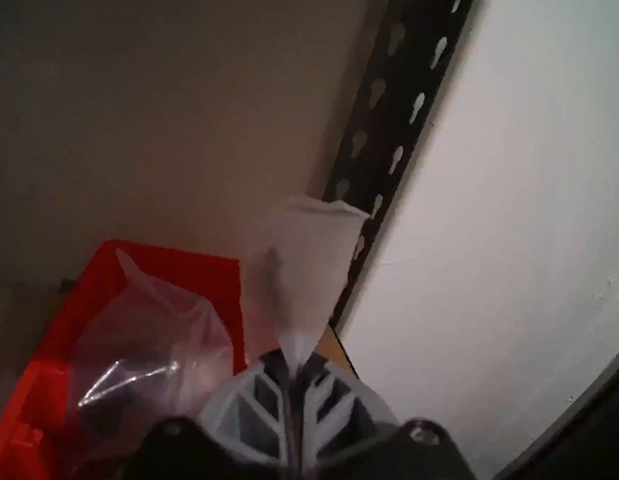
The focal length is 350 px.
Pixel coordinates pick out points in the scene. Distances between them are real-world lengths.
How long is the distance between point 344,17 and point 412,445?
253mm

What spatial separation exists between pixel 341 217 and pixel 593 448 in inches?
33.98

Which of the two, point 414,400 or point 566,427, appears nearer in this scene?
point 414,400

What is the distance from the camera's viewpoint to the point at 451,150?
12.38 inches

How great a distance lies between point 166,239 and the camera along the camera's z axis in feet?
0.895

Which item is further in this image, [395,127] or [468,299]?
[468,299]

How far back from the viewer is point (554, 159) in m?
0.361

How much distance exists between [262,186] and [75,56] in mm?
153

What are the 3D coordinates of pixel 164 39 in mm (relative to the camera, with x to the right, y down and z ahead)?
(-89, -126, 206)

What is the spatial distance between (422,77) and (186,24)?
0.156 meters

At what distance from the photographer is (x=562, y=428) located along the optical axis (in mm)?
663

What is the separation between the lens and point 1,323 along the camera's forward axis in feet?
0.499

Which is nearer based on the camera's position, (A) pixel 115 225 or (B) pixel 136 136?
(B) pixel 136 136

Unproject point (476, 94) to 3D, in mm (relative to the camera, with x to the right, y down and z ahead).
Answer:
(143, -126, 292)

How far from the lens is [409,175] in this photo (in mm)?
315

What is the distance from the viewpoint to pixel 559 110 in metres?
0.328

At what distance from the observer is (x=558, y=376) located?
688 mm
